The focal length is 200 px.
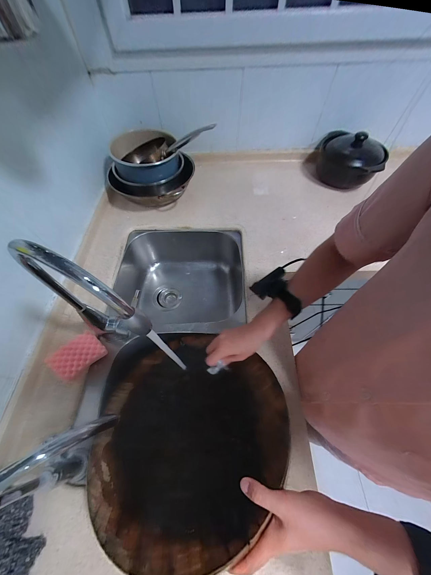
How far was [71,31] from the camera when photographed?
1.932 ft

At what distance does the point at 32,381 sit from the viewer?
42.1 cm

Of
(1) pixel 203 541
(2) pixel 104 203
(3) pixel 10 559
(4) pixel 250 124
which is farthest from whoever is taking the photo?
(4) pixel 250 124

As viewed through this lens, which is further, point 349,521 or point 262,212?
point 262,212

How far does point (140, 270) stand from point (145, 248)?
9.4 cm

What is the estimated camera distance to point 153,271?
0.818 meters

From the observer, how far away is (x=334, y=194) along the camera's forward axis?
0.823 m

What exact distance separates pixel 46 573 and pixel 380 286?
25.38 inches

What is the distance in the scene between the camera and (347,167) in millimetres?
820

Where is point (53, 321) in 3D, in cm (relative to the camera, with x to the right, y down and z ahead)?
(-40.4, 8.6, 49.1)

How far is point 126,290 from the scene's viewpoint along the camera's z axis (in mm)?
776

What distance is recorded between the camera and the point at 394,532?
8.88 inches

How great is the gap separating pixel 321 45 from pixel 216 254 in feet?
2.523

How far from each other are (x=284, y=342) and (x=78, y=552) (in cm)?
53.3

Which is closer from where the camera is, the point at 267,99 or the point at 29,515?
the point at 29,515

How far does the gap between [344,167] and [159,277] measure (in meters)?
0.833

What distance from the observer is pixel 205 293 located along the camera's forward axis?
0.796m

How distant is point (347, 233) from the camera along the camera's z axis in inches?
12.19

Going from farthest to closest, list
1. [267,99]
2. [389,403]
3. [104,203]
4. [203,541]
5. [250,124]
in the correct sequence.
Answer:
[250,124] → [267,99] → [104,203] → [203,541] → [389,403]

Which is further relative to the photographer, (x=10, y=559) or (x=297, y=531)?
(x=10, y=559)

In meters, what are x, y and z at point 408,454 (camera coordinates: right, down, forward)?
(0.205, 0.179, 0.216)

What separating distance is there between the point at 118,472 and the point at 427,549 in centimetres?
40.8

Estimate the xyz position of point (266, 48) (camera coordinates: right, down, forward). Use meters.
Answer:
(0.158, -0.756, 0.691)
